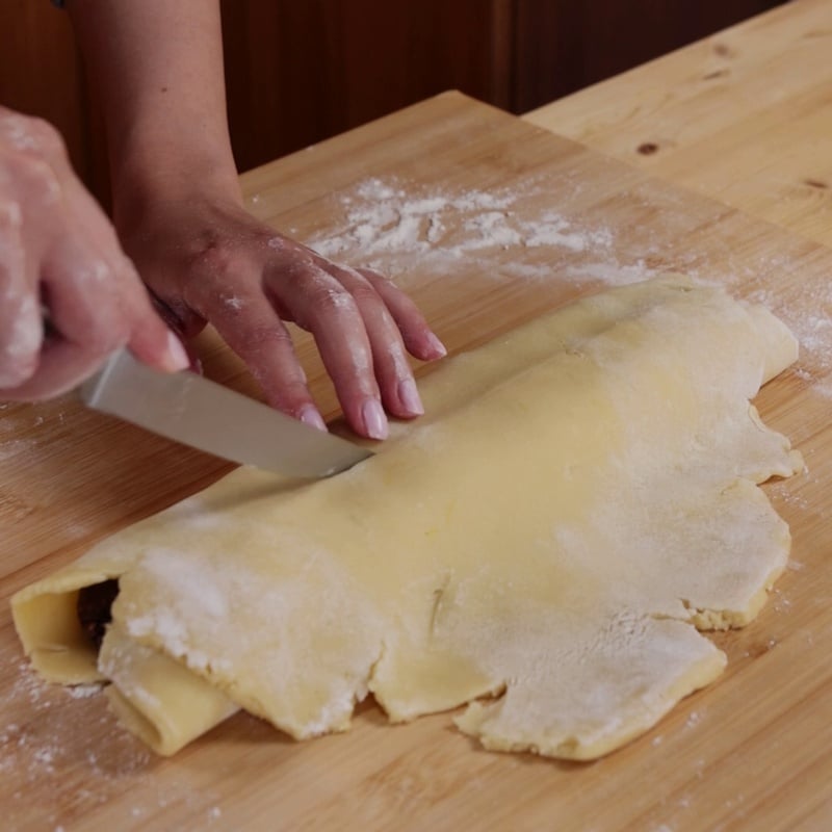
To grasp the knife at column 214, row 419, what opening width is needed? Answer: 29 mm.
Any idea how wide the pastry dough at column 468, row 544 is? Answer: 176 mm.
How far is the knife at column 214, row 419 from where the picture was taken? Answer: 899 mm.
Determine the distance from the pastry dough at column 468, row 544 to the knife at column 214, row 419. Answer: 137 mm.
